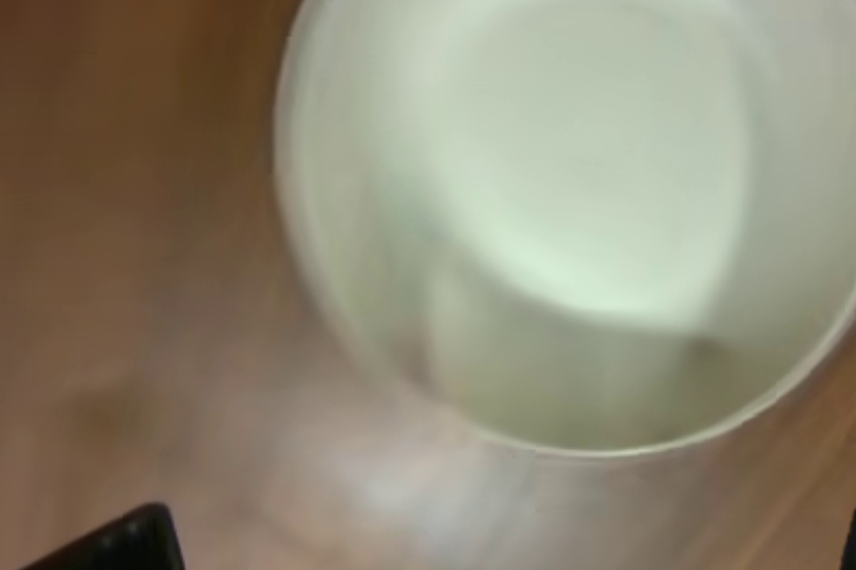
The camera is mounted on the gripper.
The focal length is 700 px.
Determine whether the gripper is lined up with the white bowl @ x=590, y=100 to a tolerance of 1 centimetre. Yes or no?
no
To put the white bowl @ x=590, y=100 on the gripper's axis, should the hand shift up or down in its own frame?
up
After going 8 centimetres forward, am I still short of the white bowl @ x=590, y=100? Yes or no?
yes
